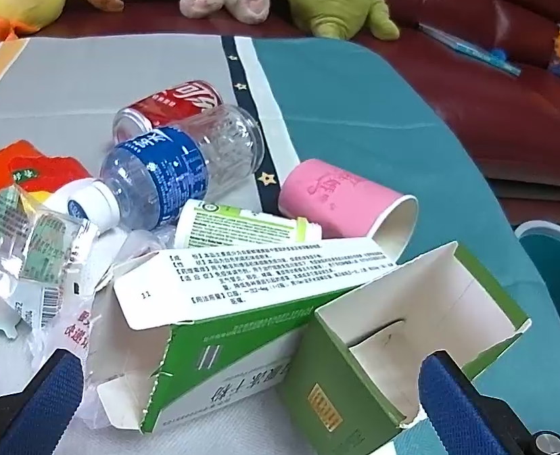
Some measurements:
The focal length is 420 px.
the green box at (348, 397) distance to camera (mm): 159
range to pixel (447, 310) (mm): 201
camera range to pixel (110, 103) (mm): 415
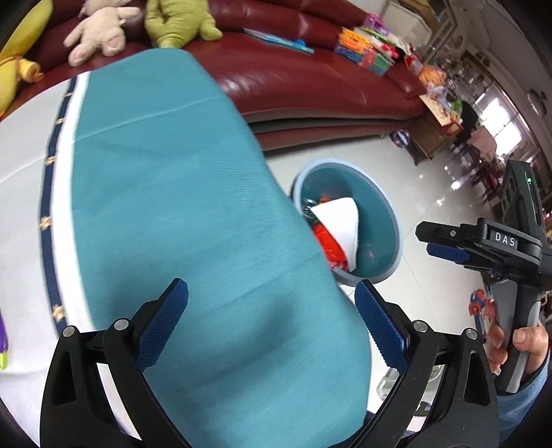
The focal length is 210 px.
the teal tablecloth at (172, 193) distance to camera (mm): 176
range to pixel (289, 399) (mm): 130
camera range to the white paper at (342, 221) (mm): 384
